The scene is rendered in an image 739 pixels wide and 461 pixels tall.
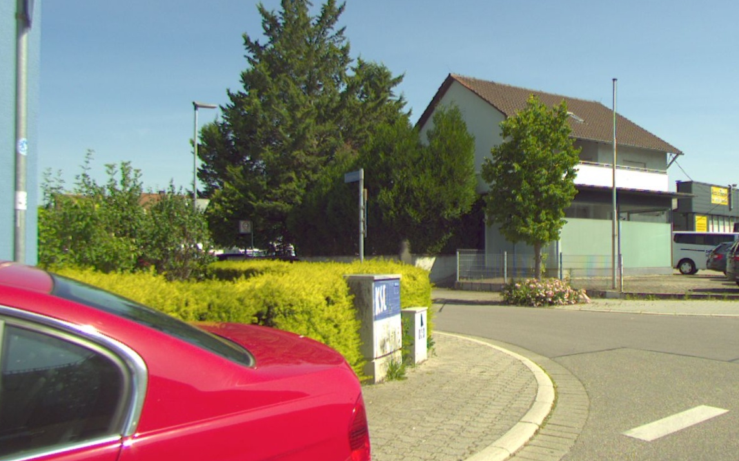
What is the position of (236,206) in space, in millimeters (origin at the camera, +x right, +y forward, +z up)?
(-6936, 34057, 1227)

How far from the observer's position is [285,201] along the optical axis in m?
35.2

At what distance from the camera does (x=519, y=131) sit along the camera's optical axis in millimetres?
17975

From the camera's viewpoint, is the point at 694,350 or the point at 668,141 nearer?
the point at 694,350

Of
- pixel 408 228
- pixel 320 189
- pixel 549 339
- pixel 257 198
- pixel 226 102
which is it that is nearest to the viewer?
pixel 549 339

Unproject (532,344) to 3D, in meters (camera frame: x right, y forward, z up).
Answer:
(2.47, 9.52, -1.65)

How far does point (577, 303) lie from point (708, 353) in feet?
27.9

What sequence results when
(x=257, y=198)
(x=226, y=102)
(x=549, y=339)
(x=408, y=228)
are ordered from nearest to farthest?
(x=549, y=339) → (x=408, y=228) → (x=257, y=198) → (x=226, y=102)

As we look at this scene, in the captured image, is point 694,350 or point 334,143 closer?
point 694,350

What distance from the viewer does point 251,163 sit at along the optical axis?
137ft

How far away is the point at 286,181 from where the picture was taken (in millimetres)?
34823

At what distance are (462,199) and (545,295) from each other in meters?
10.1

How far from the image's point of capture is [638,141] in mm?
32571

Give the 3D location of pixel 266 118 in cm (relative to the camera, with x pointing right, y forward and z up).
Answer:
(-555, 3509, 584)

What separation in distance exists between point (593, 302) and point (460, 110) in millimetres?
18375

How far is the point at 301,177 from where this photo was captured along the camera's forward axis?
37.6 m

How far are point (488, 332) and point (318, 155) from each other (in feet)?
81.7

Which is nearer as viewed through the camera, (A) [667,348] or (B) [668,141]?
(A) [667,348]

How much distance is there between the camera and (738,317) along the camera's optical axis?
13.4m

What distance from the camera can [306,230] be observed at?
110ft

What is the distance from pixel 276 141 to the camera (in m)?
37.5

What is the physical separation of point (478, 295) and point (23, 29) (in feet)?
60.4

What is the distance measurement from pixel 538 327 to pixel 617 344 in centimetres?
218
